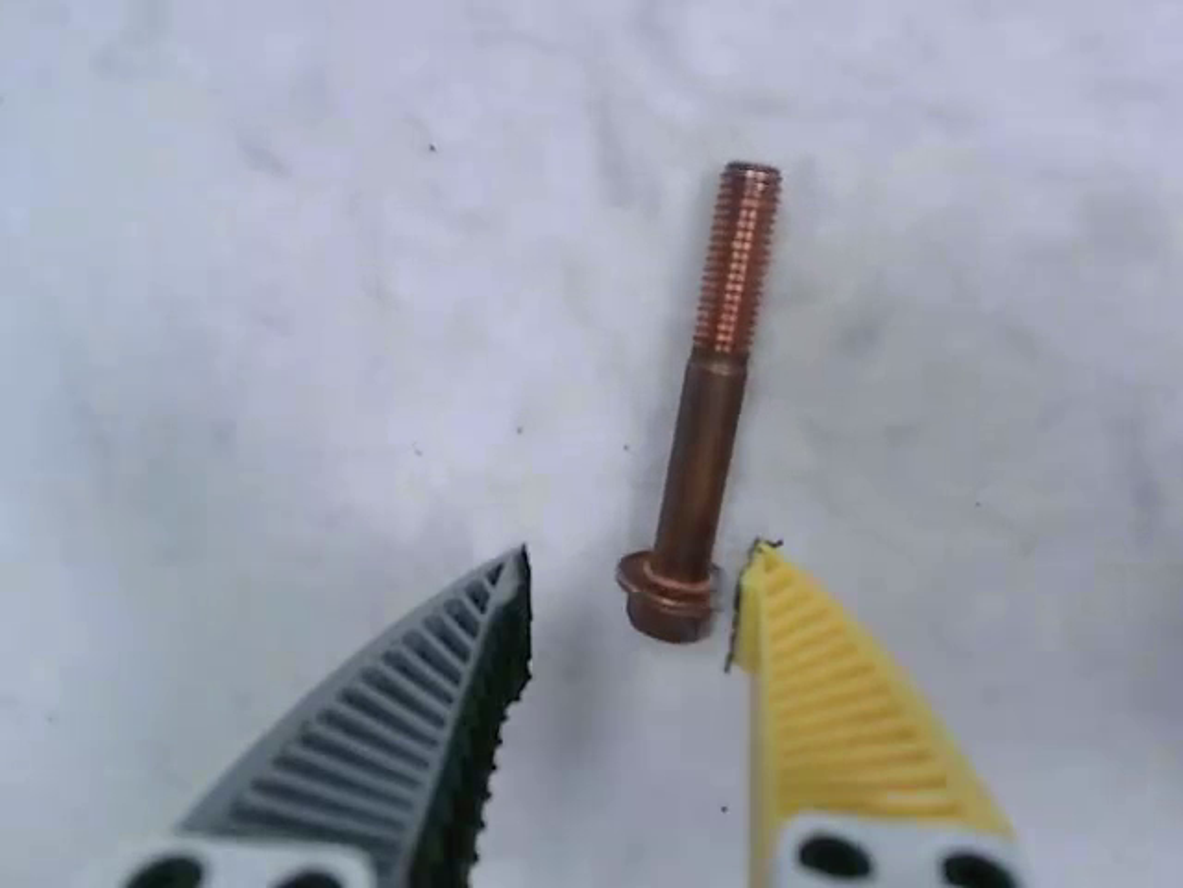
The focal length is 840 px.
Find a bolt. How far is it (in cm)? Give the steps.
Location: (712, 370)
Opposite edges: (657, 638), (734, 164)
Size in pixels = sqrt((734 - 657)**2 + (638 - 164)**2) = 480 px
True size ~ 7.1 cm
Distance from the camera = focal length * true size / size in pixels = 840 * 7.1 / 480 = 12.4 cm
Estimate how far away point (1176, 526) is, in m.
0.131
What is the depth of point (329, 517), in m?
0.139
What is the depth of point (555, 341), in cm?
12.6
